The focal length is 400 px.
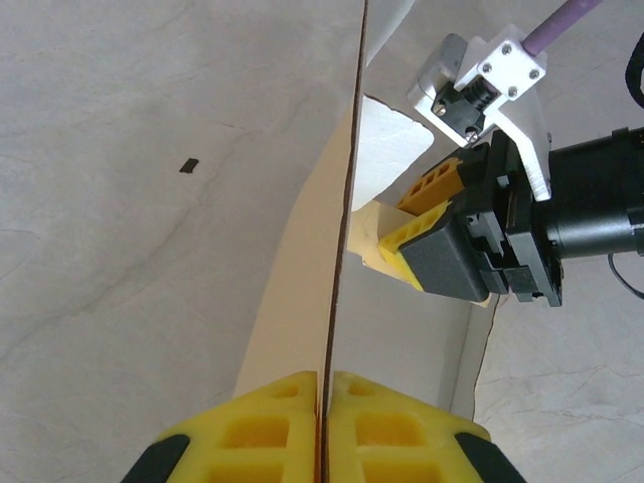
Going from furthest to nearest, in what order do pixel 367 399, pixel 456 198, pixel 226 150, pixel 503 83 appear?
1. pixel 226 150
2. pixel 456 198
3. pixel 503 83
4. pixel 367 399

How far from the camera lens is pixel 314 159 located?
0.313 meters

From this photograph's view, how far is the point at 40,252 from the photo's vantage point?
10.91 inches

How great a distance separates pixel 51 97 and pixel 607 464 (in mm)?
496

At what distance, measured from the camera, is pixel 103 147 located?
0.299 m

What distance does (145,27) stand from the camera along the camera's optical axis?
32.6 centimetres

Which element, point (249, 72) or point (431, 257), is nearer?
point (431, 257)

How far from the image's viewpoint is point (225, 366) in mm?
272

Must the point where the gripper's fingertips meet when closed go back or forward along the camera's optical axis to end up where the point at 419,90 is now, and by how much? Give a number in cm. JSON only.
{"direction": "forward", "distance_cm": 7.8}

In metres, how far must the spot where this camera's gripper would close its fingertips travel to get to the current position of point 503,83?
0.136

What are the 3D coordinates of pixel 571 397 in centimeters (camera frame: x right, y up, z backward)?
(18.8, -11.5, -28.8)

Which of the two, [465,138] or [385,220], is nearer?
[465,138]

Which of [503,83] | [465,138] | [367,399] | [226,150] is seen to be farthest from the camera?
[226,150]

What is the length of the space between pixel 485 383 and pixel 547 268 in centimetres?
13.8

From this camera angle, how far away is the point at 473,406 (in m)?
0.280

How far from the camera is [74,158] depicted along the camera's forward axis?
29.5cm

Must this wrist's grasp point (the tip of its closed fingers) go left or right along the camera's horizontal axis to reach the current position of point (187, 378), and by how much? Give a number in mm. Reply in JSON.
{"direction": "left", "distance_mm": 88}

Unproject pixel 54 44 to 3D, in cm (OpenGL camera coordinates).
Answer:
(-21.1, 16.0, -31.5)

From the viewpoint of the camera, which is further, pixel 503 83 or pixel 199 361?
pixel 199 361

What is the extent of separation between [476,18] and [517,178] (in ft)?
0.812

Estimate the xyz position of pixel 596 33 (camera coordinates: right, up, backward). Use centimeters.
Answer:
(26.4, 19.7, -37.0)

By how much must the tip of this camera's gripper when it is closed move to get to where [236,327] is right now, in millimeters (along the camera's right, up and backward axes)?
(-57, -25, -186)

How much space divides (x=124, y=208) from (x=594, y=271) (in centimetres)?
36.8

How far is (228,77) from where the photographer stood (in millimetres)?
322

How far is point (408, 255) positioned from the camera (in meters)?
0.219

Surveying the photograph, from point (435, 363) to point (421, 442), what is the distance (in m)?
0.240

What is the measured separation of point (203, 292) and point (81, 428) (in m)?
0.116
